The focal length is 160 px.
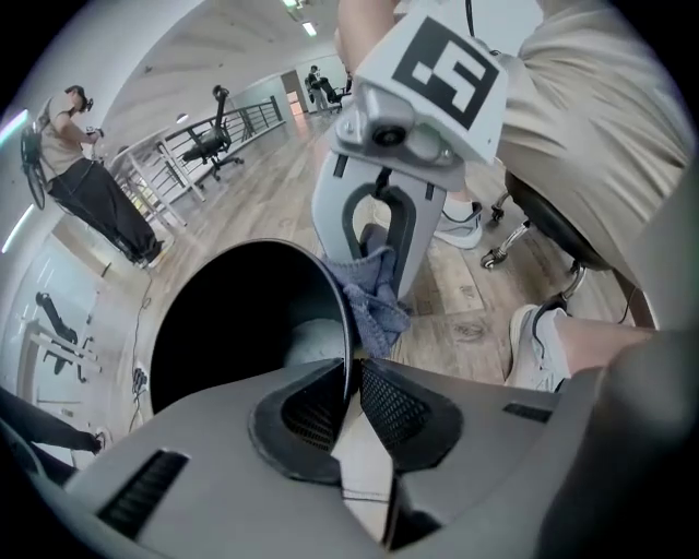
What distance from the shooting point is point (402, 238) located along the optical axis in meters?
0.120

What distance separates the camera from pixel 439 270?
38.1cm

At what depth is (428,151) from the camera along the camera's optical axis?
84 millimetres

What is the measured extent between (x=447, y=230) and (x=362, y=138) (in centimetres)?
40.3

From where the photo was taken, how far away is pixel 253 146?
2225 mm

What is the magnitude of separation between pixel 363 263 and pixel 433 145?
0.301 feet

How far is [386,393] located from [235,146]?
466.6 cm

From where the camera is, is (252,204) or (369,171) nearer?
(369,171)

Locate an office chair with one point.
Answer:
[214, 143]

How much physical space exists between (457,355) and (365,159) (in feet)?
1.156

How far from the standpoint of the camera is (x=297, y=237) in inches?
21.70

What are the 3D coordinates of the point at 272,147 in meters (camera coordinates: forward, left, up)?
(1.676, 1.009, 1.700)

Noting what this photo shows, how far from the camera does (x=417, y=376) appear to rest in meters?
0.072

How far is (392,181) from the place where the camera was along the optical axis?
0.102 meters

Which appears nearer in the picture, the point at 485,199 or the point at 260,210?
the point at 485,199

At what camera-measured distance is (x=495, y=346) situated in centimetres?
26.2

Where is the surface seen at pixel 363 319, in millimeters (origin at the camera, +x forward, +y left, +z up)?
(107, -8, -27)

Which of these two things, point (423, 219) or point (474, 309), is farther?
point (474, 309)
